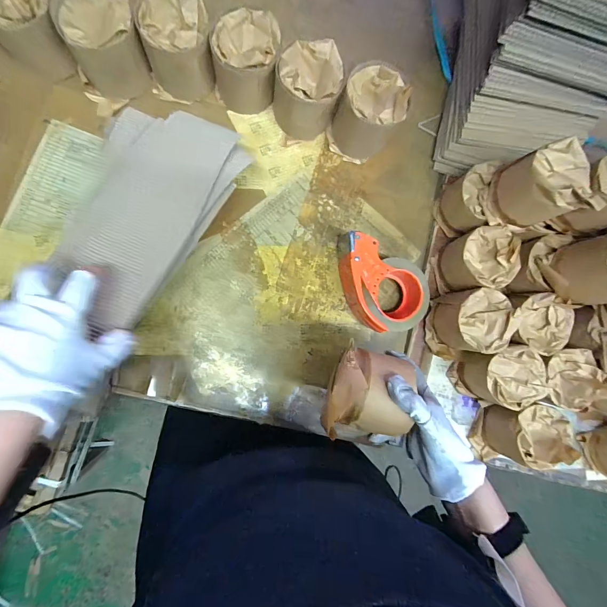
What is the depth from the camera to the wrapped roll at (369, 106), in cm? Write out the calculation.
Edge pixels: (390, 66), (353, 161)
True size parallel to the image plane ≈ 16.1 cm
Apparent size = √((390 - 353)² + (161 - 66)²) = 102 px
Focal length ≈ 340 px
Distance = focal length × true size / apparent size = 340 × 16.1 / 102 = 53.7 cm
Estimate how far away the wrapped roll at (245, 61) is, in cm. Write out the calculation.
Edge pixels: (250, 8), (234, 112)
True size parallel to the image plane ≈ 15.7 cm
Apparent size = √((250 - 234)² + (112 - 8)²) = 105 px
Distance = focal length × true size / apparent size = 340 × 15.7 / 105 = 50.8 cm
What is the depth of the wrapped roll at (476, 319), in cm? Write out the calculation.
Edge pixels: (424, 321), (517, 321)
True size parallel to the image plane ≈ 14.6 cm
Apparent size = 517 - 424 = 93 px
Distance = focal length × true size / apparent size = 340 × 14.6 / 93 = 53.4 cm
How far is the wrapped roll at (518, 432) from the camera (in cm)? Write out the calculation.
Edge pixels: (468, 438), (575, 435)
True size parallel to the image plane ≈ 16.7 cm
Apparent size = √((575 - 468)² + (438 - 435)²) = 107 px
Distance = focal length × true size / apparent size = 340 × 16.7 / 107 = 53.1 cm
